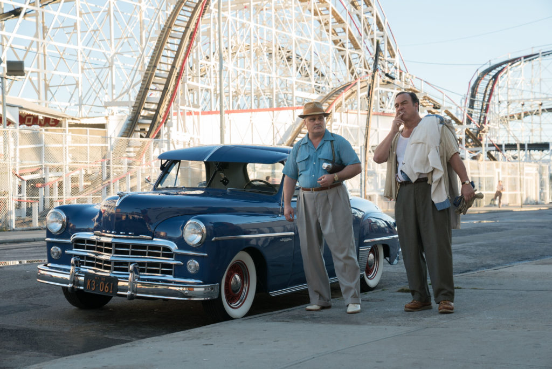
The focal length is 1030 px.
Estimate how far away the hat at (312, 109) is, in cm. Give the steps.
Endpoints: (298, 115), (330, 113)
Real size ≈ 27.1 cm
Size in pixels = √((330 − 298)² + (115 − 113)²) = 32 px
Depth = focal length × real size ÷ size in pixels = 1030 × 27.1 ÷ 32 = 872.3 cm
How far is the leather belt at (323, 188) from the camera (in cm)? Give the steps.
Endpoints: (300, 189), (342, 183)
Real size ≈ 36.7 cm
Size in pixels = √((342 − 300)² + (189 − 183)²) = 42 px
Depth = focal length × real size ÷ size in pixels = 1030 × 36.7 ÷ 42 = 900.0 cm
